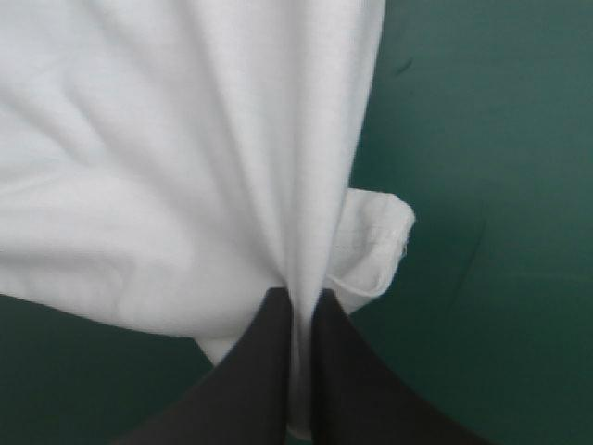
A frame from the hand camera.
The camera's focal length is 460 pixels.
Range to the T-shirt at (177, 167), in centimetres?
17.1 centimetres

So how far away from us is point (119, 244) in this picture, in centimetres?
17.4 centimetres

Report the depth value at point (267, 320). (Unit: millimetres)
99 millimetres

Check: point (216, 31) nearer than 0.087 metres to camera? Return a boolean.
False

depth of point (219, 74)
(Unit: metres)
0.156 metres

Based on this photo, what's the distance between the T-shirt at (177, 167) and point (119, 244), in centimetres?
3.7 centimetres

